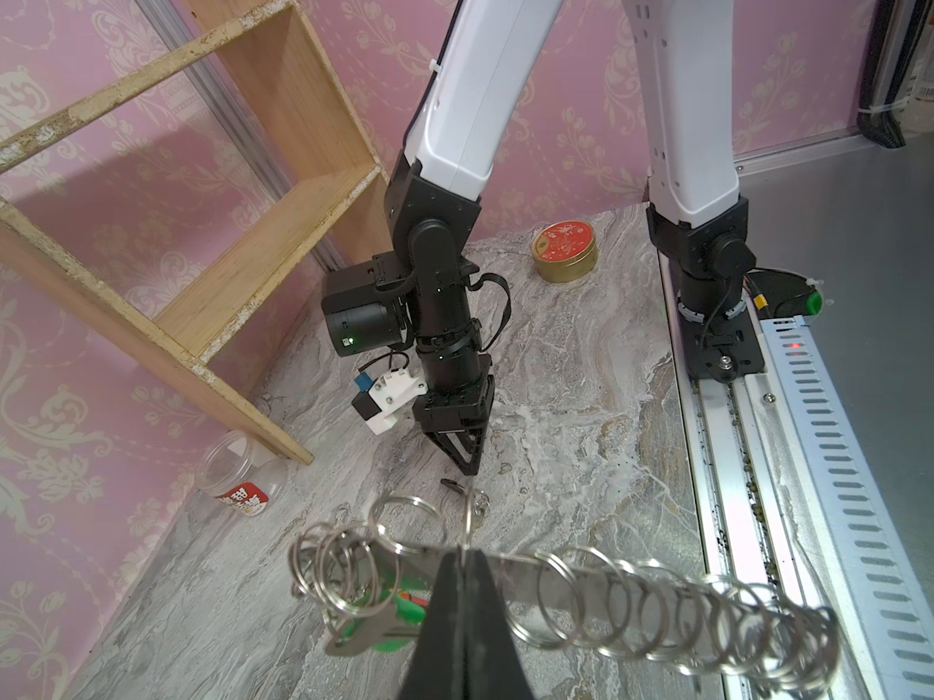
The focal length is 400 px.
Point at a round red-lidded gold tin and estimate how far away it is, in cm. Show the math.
Location: (566, 253)
Edge pixels: (533, 258), (596, 245)
Size in pixels = √((596 - 533)² + (258 - 245)²) = 64 px
Physical size ≈ 9.5 cm
Distance from the camera = focal length · physical size / size in pixels = 400 · 9.5 / 64 = 59.4 cm
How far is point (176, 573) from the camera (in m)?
0.539
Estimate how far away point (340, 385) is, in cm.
65.9
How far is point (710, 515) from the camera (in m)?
0.352
